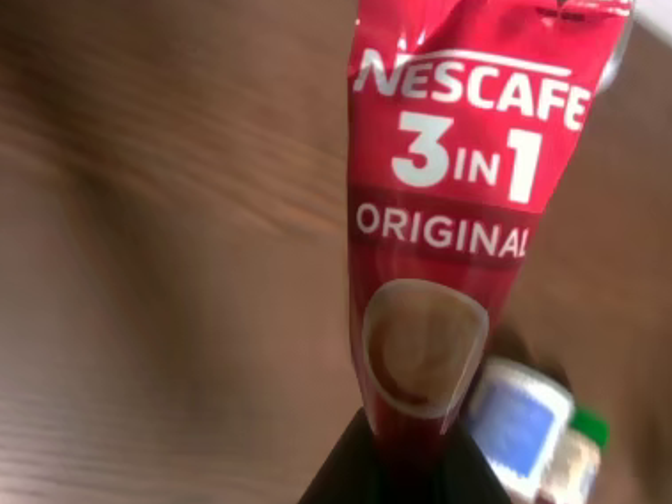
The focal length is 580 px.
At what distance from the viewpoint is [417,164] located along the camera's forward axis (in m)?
0.068

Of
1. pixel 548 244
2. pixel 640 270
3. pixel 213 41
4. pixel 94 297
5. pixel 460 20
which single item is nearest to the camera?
pixel 460 20

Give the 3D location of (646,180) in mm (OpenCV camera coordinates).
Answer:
(363, -84, 634)

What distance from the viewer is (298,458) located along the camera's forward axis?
428 millimetres

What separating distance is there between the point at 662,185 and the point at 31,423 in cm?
66.1

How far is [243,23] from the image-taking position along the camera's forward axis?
419mm

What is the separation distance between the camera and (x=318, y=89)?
44.4 centimetres

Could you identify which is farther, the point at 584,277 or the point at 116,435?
the point at 584,277

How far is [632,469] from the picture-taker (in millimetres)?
603

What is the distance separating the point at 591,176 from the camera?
588mm

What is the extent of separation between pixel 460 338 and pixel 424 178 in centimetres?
2.0

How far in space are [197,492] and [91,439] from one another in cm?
7.7

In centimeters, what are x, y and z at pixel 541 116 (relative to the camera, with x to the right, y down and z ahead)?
(2.5, -1.6, 6.7)

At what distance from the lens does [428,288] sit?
0.070m

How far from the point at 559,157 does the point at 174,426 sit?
36.9 centimetres

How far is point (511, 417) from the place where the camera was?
442 mm

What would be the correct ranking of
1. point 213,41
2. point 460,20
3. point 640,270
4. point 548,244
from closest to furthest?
point 460,20, point 213,41, point 548,244, point 640,270

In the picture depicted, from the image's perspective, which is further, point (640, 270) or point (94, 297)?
point (640, 270)

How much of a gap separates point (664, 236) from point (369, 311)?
693mm

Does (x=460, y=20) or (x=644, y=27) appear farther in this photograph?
(x=644, y=27)

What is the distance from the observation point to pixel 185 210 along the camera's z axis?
0.397 meters

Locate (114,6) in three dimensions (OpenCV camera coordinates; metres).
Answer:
(-0.141, -0.158, 0.380)
